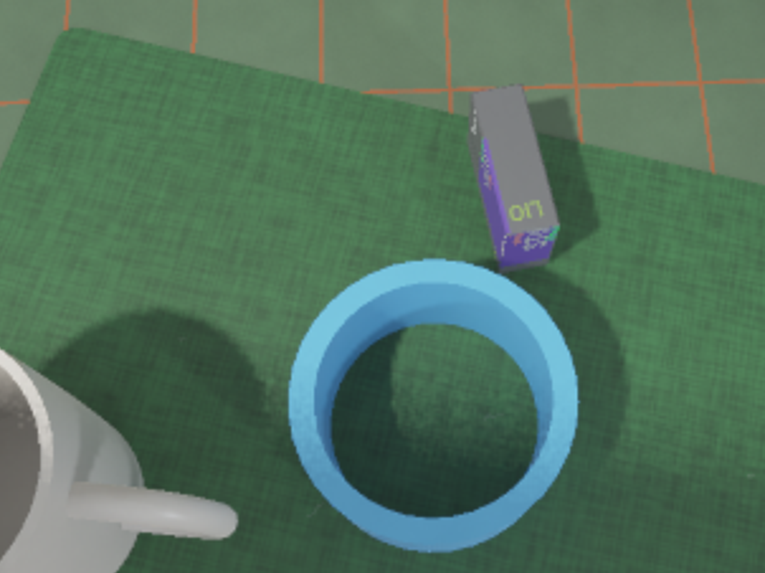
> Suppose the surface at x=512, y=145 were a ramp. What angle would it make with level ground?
Around 0 deg.
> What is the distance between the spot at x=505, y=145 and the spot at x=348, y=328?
Around 8.5 centimeters.
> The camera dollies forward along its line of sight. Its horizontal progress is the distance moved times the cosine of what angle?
Around 71 deg.
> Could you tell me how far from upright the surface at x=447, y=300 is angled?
Around 0 deg.
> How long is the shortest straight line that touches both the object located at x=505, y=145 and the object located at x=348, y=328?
Around 1.7 centimeters.
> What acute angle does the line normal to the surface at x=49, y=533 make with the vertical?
Around 89 deg.
